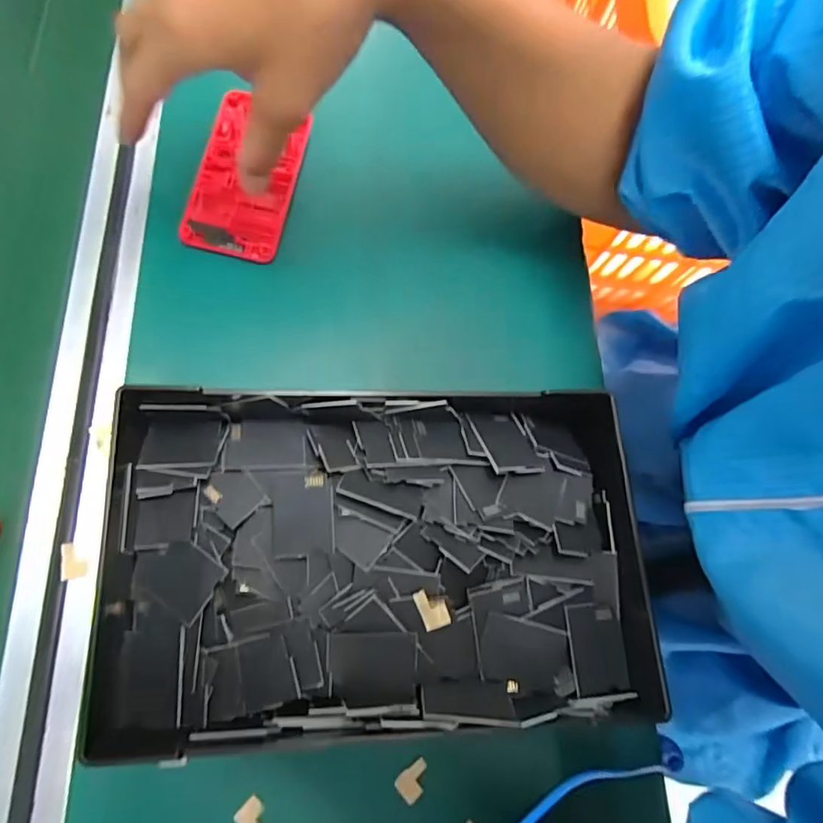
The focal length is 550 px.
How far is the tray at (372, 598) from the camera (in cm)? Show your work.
Edges: (97, 587), (641, 555)
Actual span ≈ 28.8 cm
Span in the image = √((641 − 97)² + (587 − 555)²) = 545 px
Distance = focal length × actual span ÷ span in the image = 550 × 28.8 ÷ 545 = 29.1 cm
